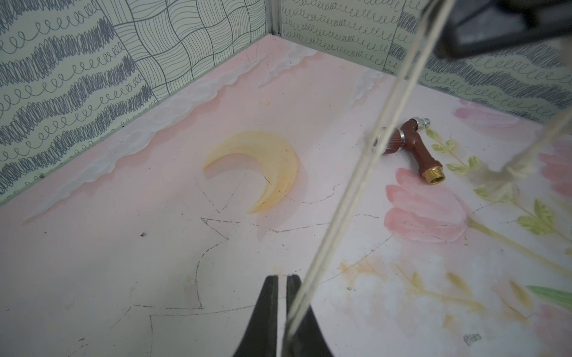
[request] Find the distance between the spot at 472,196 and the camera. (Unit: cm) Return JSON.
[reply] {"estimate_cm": 27.0}
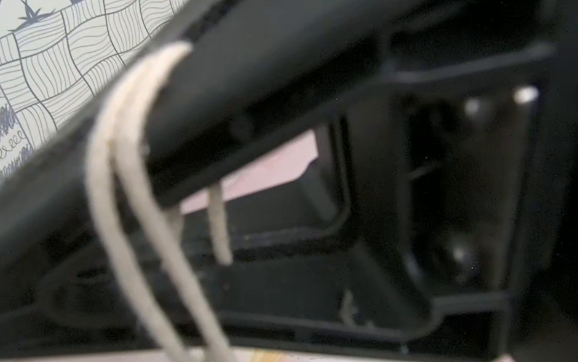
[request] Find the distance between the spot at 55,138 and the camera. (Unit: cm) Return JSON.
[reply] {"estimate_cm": 5.3}
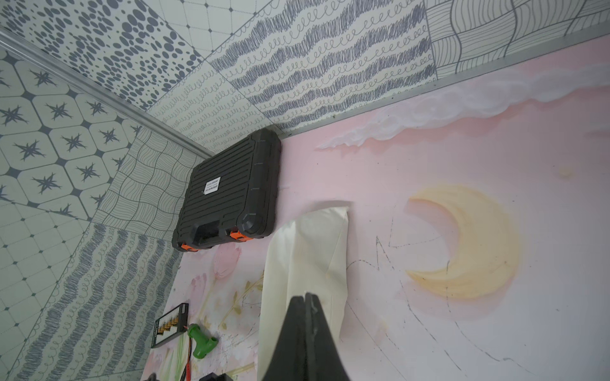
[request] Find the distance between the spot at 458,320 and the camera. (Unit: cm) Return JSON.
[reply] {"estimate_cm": 26.8}
